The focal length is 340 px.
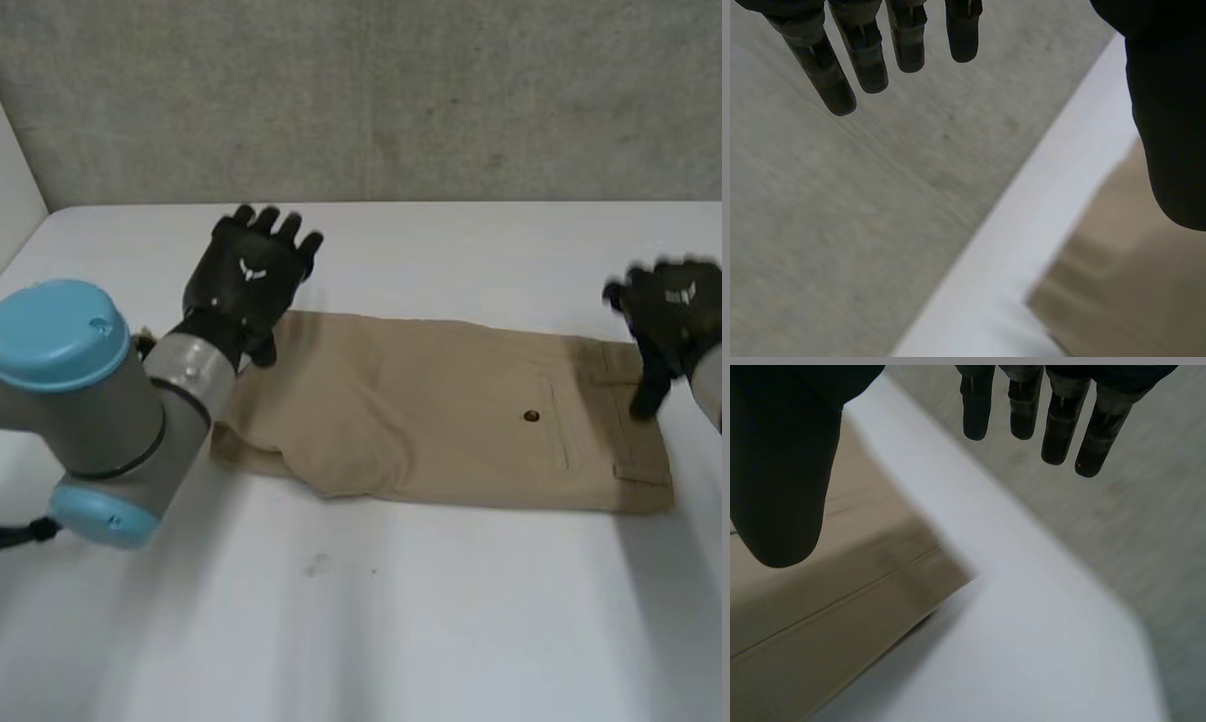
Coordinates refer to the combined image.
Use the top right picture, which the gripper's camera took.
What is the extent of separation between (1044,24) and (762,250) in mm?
692

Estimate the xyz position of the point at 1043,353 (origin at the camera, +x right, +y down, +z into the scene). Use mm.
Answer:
(77, 178, 339)

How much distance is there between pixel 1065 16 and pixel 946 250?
58.5cm

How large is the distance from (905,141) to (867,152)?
0.07 metres

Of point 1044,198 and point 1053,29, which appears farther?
point 1053,29

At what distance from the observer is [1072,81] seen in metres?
0.76

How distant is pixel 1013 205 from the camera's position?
0.60 metres

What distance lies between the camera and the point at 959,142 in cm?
64.1

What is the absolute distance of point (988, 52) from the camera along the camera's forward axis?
0.69m

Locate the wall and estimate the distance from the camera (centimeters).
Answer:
(827,240), 53.8 centimeters

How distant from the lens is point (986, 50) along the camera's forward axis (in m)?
0.69

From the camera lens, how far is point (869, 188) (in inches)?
22.55

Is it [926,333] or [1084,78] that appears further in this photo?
[1084,78]

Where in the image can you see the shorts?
[1149,327]

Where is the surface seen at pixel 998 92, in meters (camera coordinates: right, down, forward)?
(0.060, -0.172, 0.686)

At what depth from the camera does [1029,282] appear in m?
0.43

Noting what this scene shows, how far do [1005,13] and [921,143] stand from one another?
1.118ft

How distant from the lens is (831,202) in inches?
21.64

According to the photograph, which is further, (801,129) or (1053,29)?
(1053,29)
